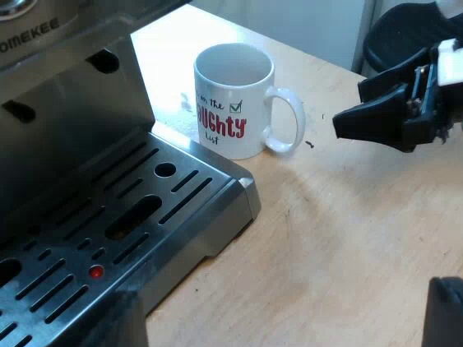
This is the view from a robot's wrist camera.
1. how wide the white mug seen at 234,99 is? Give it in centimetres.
10.3
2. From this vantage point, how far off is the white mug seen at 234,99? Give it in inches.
18.7
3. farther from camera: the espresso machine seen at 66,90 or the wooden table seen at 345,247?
wooden table
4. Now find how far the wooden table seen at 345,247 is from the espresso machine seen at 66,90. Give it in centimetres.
27.2
